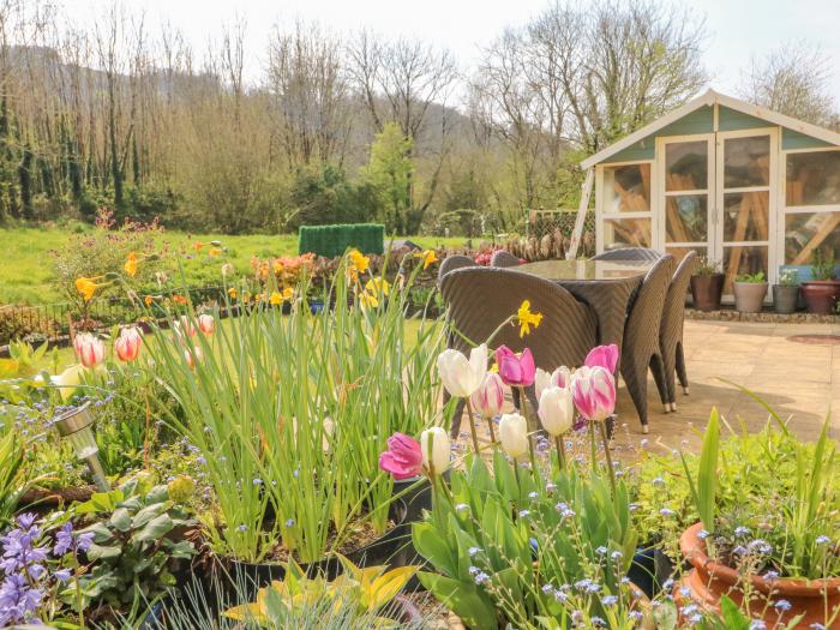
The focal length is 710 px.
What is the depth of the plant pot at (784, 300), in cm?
803.9
